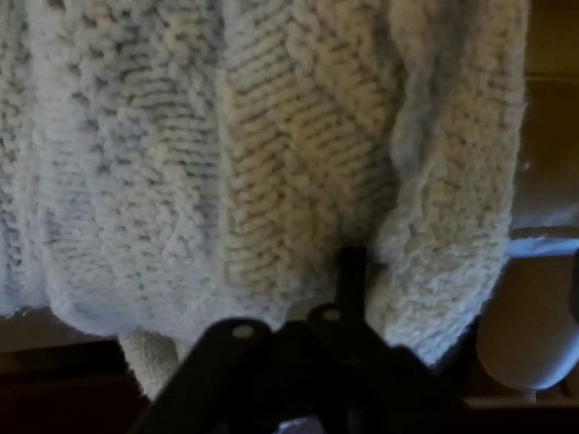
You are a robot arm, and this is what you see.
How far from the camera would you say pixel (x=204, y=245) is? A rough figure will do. 18cm
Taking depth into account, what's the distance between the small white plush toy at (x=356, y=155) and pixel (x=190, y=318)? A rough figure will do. I can't see the small white plush toy here.
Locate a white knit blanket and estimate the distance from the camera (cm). (x=186, y=131), 17cm
